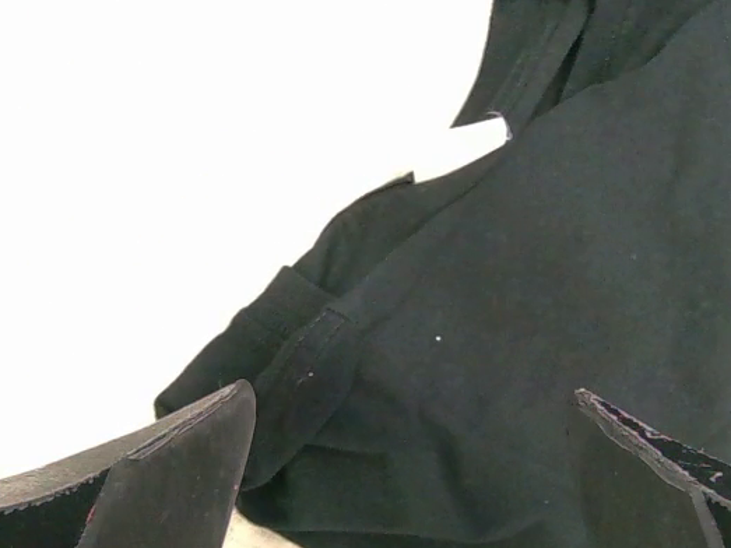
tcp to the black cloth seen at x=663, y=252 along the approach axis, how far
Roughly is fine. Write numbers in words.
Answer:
Ten centimetres
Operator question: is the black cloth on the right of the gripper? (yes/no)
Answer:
Yes
